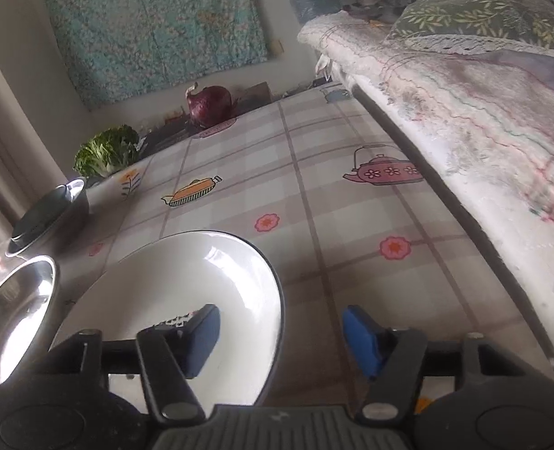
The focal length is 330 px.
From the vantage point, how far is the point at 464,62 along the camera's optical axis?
28.4 cm

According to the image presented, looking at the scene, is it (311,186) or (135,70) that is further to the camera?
(135,70)

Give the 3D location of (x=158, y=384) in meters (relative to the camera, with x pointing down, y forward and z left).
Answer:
(0.034, 0.064, 0.025)

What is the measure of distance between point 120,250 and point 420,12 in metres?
0.451

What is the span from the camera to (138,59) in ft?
5.821

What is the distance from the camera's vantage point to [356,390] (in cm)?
14.9

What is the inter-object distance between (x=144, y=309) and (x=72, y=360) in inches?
5.46

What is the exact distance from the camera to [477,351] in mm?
72

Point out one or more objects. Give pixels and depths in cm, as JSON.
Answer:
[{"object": "steel dish", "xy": [11, 319], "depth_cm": 30.2}, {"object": "white plate", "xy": [184, 274], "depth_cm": 20.9}]

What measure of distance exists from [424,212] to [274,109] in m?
0.321

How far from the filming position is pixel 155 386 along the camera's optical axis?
63 mm

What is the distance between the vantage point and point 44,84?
1516 mm

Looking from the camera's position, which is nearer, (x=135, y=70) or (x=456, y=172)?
(x=456, y=172)

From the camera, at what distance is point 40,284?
308 mm

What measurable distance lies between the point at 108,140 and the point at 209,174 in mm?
414

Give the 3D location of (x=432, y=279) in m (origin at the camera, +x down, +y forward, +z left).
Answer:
(0.031, 0.181, -0.090)

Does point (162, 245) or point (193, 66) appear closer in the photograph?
point (162, 245)

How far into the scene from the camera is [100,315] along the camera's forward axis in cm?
19.9
